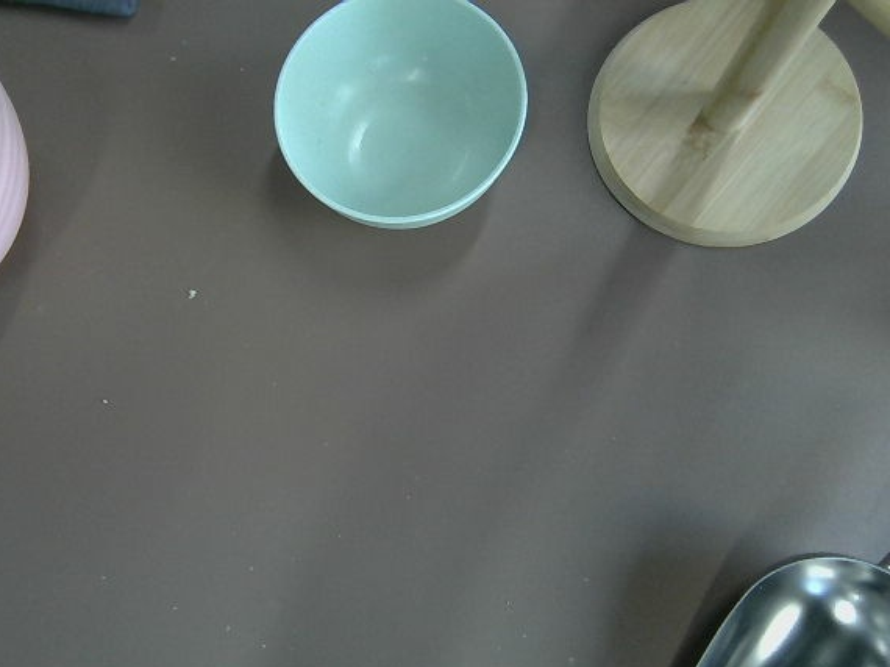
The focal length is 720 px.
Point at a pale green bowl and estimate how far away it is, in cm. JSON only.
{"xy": [402, 97], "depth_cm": 43.1}
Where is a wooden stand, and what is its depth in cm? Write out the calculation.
Pixel: (725, 110)
Endpoints: (589, 123), (861, 123)
Apparent size = 861 − 589 = 272 px
Actual size ≈ 14.9 cm
Depth = focal length × actual size ÷ apparent size = 720 × 14.9 ÷ 272 = 39.4 cm
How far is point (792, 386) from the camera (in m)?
0.395
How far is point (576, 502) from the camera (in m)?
0.397
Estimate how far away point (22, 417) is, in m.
0.436
